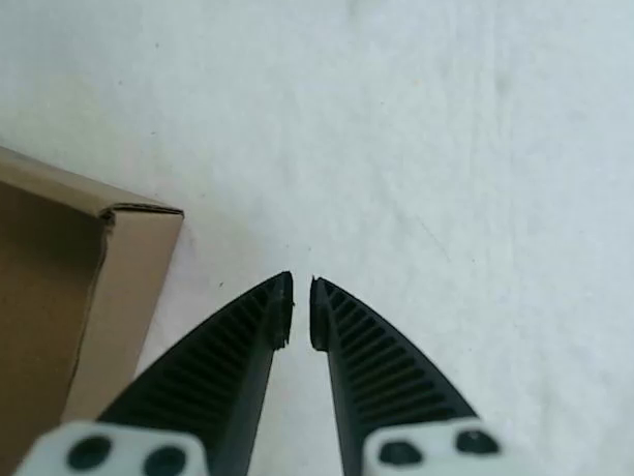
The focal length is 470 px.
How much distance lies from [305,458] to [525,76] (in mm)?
154

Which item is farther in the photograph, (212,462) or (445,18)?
(445,18)

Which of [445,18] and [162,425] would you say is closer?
[162,425]

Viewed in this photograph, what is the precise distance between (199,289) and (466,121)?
0.11 m

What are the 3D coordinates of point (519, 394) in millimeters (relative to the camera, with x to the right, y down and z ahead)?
(70, 54, 165)

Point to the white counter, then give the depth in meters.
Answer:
(480, 126), 0.162 meters

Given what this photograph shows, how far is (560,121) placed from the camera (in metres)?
0.16

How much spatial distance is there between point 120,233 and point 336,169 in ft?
0.25

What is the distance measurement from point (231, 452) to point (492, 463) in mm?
45

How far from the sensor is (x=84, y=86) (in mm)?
171

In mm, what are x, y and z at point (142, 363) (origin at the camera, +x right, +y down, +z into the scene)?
(-63, 45, 168)

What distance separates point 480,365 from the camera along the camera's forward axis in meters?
0.17

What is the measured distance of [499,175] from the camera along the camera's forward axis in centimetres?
16.2

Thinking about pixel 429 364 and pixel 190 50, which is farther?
pixel 190 50

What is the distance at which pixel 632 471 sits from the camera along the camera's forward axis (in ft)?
0.54

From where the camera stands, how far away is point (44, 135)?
0.565 ft

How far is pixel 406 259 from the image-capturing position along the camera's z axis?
0.17m

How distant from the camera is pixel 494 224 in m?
0.16
